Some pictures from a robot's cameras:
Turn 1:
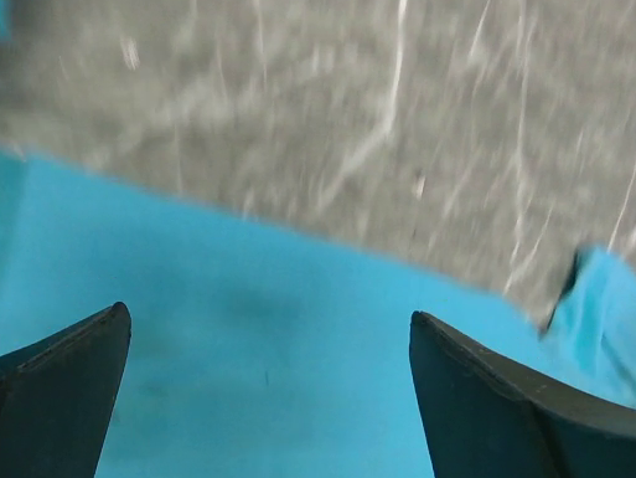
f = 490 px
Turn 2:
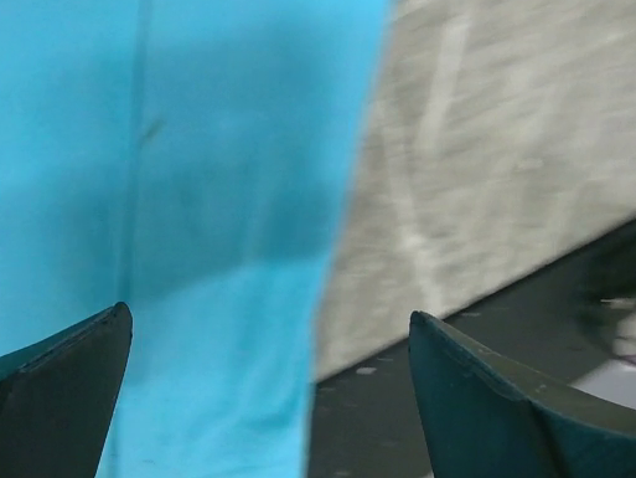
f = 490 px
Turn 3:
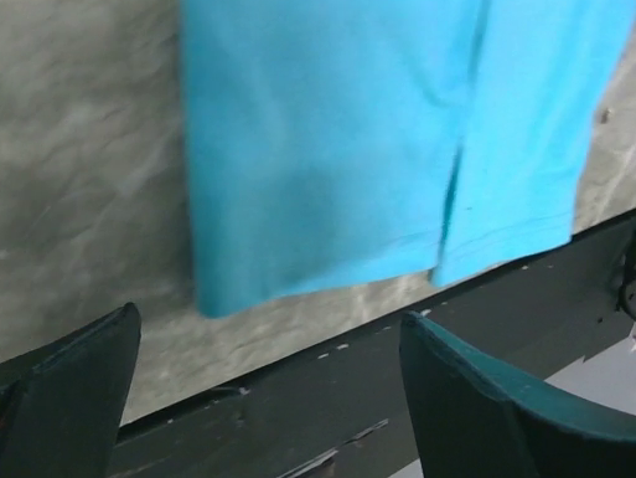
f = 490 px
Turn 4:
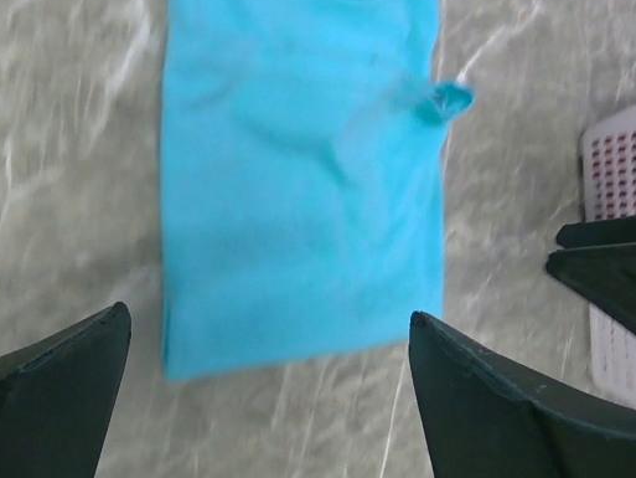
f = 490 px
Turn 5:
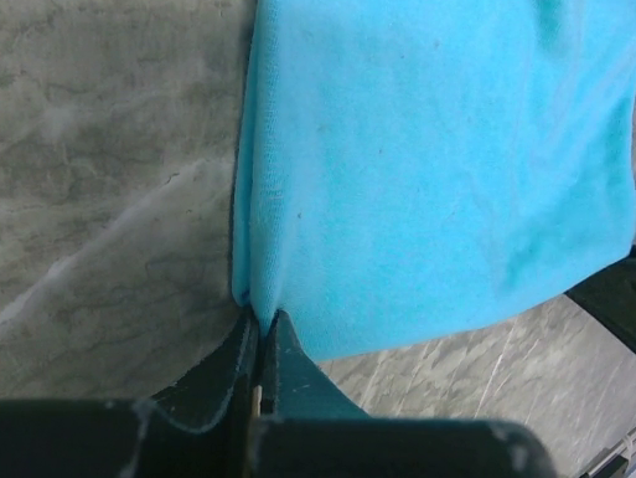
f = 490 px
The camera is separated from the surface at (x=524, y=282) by 21.8 cm.
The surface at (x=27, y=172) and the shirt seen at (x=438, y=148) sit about 12.8 cm from each other.
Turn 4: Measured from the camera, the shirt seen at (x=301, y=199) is 30.9 cm away.
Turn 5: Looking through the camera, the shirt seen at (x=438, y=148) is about 17.4 cm away.
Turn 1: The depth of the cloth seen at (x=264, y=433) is 25.6 cm.
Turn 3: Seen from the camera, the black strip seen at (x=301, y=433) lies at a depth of 23.3 cm.
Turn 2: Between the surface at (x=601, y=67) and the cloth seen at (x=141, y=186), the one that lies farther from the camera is the surface at (x=601, y=67).
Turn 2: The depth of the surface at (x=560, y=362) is 37.1 cm.
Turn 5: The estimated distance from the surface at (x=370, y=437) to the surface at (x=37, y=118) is 10.0 cm.
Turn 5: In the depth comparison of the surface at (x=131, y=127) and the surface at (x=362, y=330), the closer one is the surface at (x=131, y=127).
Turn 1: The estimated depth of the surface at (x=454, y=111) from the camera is 31.3 cm.
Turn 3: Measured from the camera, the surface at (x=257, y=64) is 15.0 cm away.
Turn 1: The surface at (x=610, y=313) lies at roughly 40.5 cm from the camera.
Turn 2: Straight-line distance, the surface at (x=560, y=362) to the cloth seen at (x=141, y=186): 33.6 cm.
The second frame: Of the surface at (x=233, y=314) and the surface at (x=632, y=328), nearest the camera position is the surface at (x=233, y=314).
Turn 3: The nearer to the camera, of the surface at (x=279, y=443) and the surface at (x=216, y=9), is the surface at (x=216, y=9).
